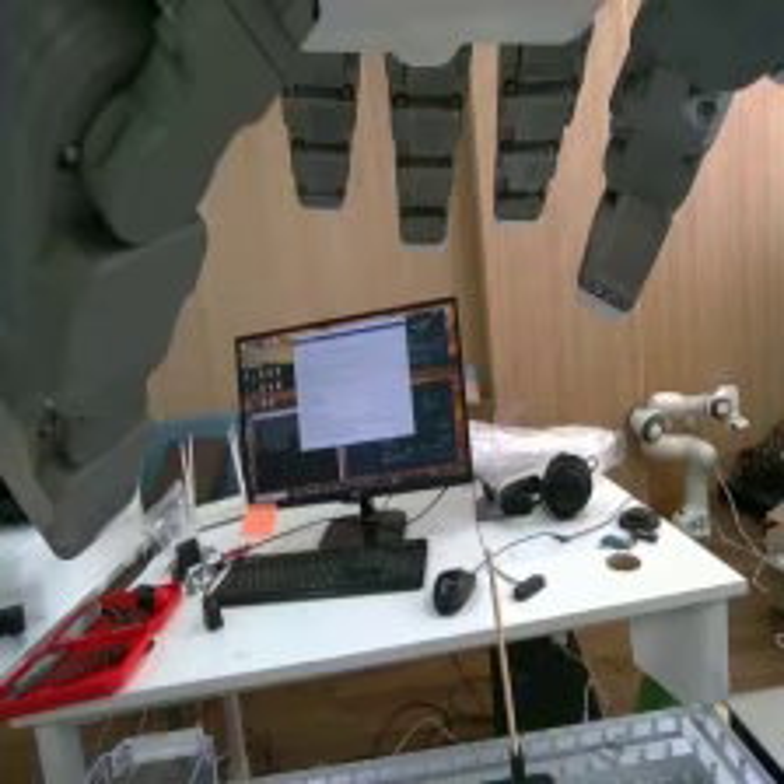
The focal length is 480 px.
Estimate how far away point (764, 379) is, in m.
2.747
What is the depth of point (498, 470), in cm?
115.7
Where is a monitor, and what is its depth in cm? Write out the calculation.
Position in the image: (355, 404)
Edge pixels: (243, 436), (462, 416)
Apparent span = sqrt((462 - 243)^2 + (436 - 416)^2) = 220 px
Real span ≈ 52.3 cm
Depth = focal length * real span / apparent span = 480 * 52.3 / 220 = 114.1 cm
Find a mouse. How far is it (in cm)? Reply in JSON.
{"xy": [453, 593], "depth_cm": 80.7}
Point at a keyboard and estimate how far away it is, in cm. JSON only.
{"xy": [323, 572], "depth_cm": 97.5}
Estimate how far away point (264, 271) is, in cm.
273.5
